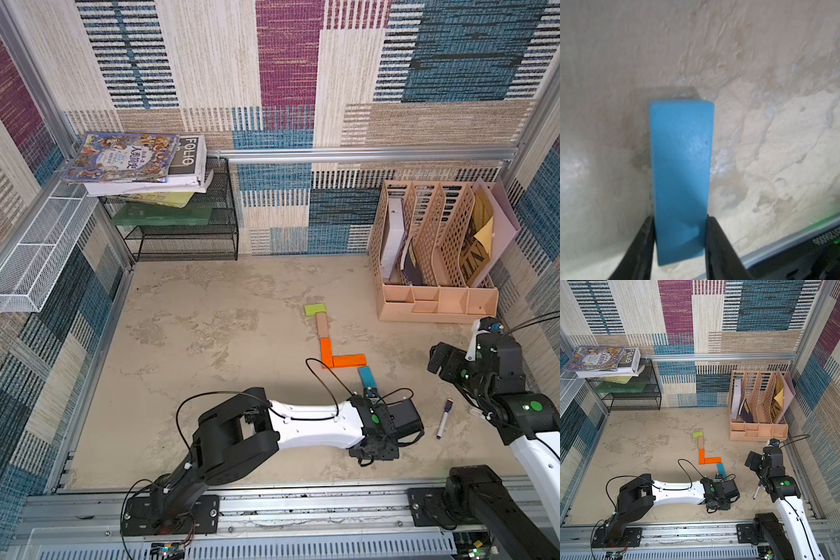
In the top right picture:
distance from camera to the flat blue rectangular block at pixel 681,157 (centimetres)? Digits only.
7.2

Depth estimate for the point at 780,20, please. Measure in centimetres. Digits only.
8.4

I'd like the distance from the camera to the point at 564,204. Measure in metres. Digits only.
0.071

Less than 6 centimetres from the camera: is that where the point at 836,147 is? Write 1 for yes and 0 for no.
0

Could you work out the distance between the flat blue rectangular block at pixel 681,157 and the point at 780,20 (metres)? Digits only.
0.082

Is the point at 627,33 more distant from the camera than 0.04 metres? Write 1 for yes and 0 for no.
1

